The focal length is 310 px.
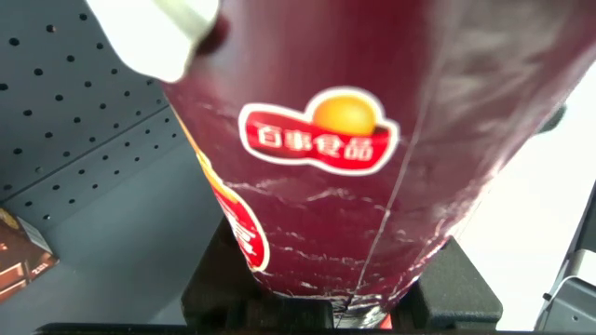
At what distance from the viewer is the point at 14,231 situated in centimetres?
24.2

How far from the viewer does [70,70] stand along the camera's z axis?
0.799 ft

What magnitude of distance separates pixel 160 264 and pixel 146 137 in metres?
0.140

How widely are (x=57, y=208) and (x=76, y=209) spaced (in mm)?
17

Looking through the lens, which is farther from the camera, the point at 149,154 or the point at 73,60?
the point at 149,154

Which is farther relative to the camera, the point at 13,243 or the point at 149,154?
the point at 149,154

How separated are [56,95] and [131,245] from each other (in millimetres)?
144

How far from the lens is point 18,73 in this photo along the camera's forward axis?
8.65 inches

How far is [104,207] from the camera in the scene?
12.23 inches

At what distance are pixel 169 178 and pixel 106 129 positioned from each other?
3.11 inches

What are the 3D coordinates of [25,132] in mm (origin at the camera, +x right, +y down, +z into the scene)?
(-221, -31, 241)

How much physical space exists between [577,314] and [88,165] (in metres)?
0.587

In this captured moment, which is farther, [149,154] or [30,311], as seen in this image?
[149,154]

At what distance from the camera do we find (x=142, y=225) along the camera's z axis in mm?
301

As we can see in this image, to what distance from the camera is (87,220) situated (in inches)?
11.86

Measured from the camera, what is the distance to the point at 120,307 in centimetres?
25.3

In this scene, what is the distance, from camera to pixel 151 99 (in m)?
0.312

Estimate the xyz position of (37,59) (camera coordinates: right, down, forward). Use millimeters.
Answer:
(-196, -84, 224)

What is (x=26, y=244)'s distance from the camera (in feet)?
0.819

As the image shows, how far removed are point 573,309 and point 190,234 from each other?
46.9cm

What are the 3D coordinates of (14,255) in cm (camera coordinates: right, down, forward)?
(-23.2, 6.8, 24.3)
